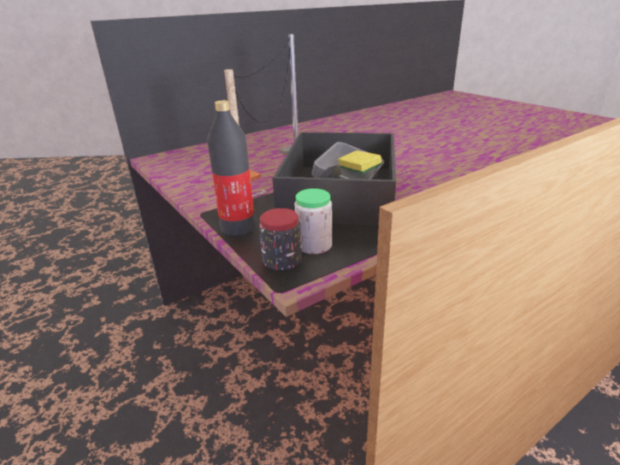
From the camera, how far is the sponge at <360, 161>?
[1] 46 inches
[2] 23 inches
[1] 46 inches
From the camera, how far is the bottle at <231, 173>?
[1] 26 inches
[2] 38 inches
[2] 38 inches
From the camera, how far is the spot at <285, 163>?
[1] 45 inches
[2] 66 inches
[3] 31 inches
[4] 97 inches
[1] 45 inches
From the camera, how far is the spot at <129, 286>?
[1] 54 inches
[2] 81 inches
[2] 81 inches
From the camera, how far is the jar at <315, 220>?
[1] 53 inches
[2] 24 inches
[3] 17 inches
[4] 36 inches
[4] 36 inches
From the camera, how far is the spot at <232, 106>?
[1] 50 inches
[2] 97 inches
[1] 50 inches
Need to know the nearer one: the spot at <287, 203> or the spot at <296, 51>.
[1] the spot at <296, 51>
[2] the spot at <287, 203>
[2] the spot at <287, 203>
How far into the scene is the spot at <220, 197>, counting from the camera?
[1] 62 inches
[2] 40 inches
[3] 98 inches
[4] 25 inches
[2] 40 inches
